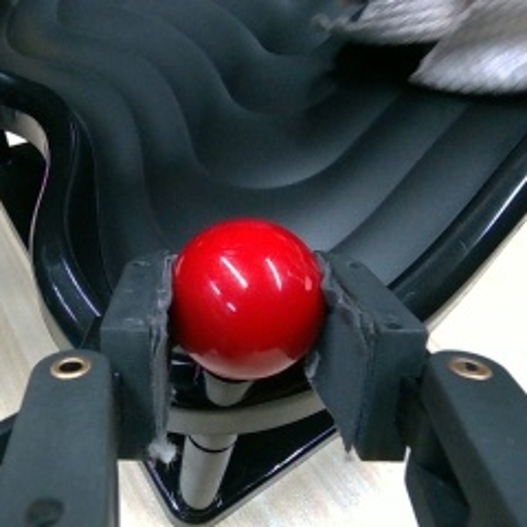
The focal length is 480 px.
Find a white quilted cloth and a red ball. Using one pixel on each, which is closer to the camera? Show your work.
White quilted cloth: pixel (519, 45), depth ~ 14.4 cm
Red ball: pixel (247, 301), depth ~ 8.4 cm
Compare the depths: 8.4 < 14.4
Answer: red ball
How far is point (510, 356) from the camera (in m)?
0.259
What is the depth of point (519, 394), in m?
0.061
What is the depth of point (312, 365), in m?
0.093
